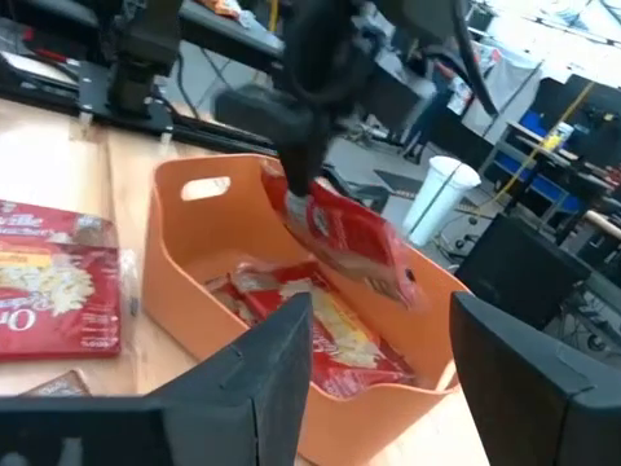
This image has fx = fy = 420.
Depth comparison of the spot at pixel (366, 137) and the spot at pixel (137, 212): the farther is the spot at pixel (366, 137).
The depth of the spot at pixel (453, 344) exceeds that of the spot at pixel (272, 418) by 0.033 m.
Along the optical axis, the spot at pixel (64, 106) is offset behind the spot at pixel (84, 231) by 0.214 m.
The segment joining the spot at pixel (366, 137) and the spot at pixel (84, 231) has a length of 5.273 m.
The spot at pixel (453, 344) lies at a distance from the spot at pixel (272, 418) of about 0.052 m.
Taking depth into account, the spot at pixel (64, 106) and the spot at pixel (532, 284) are 2.600 m apart.
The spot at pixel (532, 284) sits 2.489 m from the camera.
